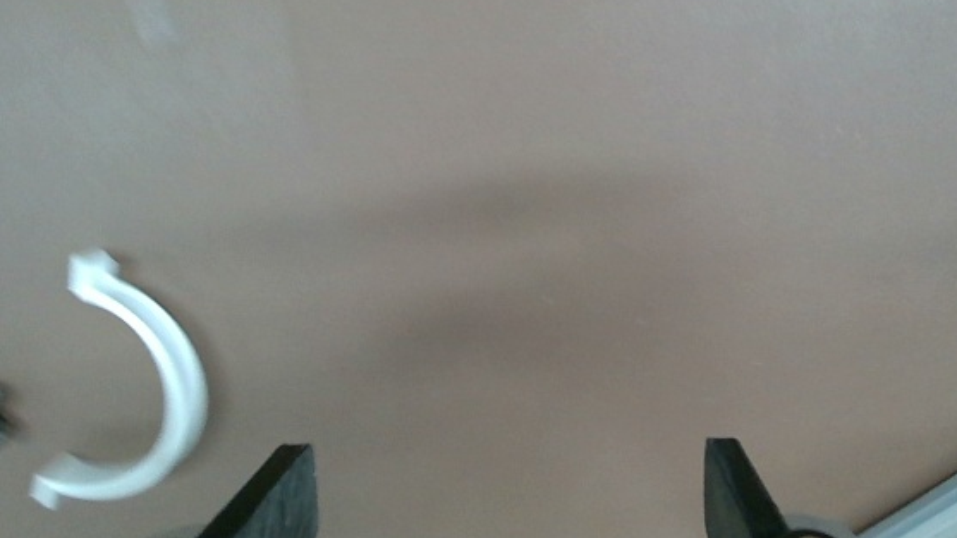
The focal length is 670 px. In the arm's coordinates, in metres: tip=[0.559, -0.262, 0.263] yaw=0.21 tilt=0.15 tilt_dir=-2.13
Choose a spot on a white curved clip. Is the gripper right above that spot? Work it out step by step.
White curved clip: at (97, 284)
Going straight down, the gripper lands at: (583, 220)
Error right in the image ≈ -0.332 m
Error up in the image ≈ -0.041 m
Image right, in the arm's axes = (cos(yaw), sin(yaw)) = (cos(0.21), sin(0.21)) = (0.978, 0.208)
Image up, in the arm's axes = (-sin(yaw), cos(yaw)) = (-0.208, 0.978)
Move = error right × image right + error up × image up = -0.332 × (0.978, 0.208) + (-0.041) × (-0.208, 0.978) = (-0.316, -0.109) m
New position = tip + move = (0.559, -0.262) + (-0.316, -0.109) = (0.243, -0.371) m
Length of the move = √((-0.316)² + (-0.109)²) = 0.334 m
Lined up (within 0.02 m)? 0.334 ≥ 0.02, so no
